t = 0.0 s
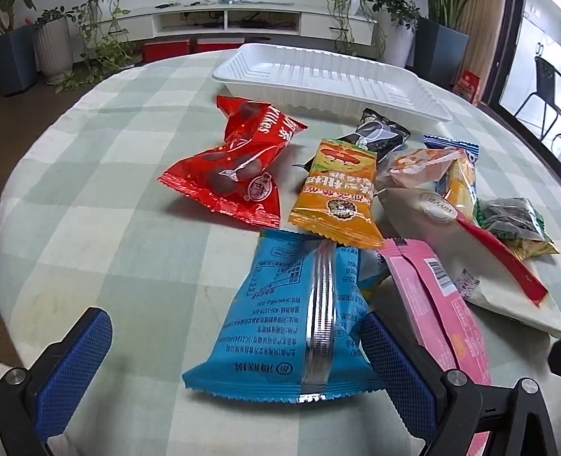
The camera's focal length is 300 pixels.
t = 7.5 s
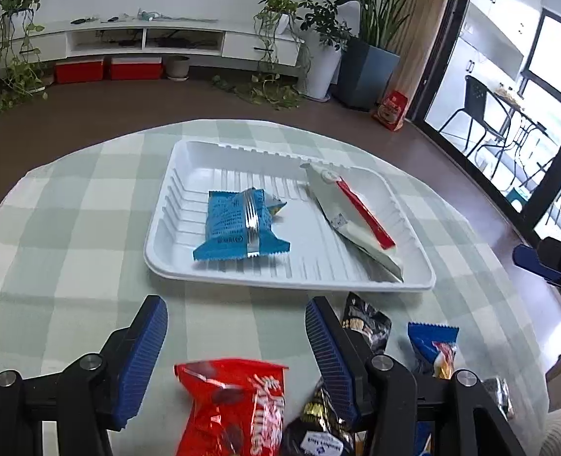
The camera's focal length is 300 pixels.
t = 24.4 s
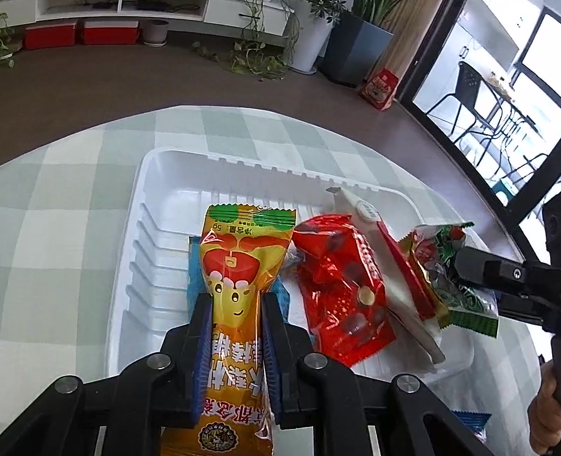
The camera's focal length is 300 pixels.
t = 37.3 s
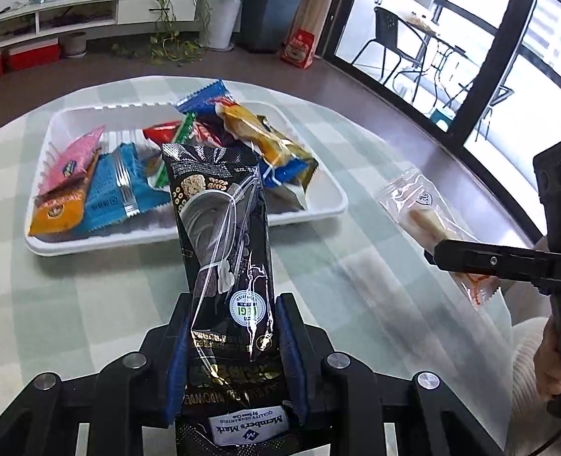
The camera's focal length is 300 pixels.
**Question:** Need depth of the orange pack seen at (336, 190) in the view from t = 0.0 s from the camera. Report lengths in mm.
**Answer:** 168 mm

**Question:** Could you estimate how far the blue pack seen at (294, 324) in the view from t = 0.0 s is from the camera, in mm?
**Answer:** 118 mm

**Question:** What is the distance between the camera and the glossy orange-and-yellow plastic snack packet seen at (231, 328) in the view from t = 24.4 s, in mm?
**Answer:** 111 mm

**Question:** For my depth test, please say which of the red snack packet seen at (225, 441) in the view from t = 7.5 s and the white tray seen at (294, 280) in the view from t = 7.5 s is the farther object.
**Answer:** The white tray

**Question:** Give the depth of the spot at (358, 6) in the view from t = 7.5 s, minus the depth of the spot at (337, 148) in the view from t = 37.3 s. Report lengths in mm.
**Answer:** 1533 mm

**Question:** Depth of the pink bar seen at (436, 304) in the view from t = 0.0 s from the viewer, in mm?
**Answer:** 140 mm

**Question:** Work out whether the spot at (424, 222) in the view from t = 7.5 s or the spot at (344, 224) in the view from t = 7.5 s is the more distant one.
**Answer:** The spot at (424, 222) in the view from t = 7.5 s

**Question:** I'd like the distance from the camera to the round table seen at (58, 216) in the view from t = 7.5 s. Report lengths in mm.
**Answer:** 249 mm

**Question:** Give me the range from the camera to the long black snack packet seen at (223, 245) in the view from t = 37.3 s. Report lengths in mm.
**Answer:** 115 mm

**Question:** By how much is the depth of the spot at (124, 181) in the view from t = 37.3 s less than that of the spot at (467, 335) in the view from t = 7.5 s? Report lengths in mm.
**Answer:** 75 mm

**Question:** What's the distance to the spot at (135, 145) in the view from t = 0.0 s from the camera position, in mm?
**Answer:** 249 mm

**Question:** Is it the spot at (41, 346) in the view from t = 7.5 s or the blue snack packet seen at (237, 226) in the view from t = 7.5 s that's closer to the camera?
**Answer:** The spot at (41, 346) in the view from t = 7.5 s

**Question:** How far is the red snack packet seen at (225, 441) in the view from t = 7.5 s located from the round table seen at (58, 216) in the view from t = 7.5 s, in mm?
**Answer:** 263 mm

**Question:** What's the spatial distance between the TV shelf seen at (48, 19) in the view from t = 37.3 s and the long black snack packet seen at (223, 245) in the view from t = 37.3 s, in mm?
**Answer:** 2196 mm

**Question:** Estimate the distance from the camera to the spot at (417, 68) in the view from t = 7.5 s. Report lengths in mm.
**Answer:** 2255 mm

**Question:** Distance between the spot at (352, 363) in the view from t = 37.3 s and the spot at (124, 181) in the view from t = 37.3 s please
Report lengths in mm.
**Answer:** 215 mm

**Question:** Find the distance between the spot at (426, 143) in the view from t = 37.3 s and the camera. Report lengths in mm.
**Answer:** 2055 mm

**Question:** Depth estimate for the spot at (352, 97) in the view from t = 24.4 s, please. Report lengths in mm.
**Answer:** 2152 mm

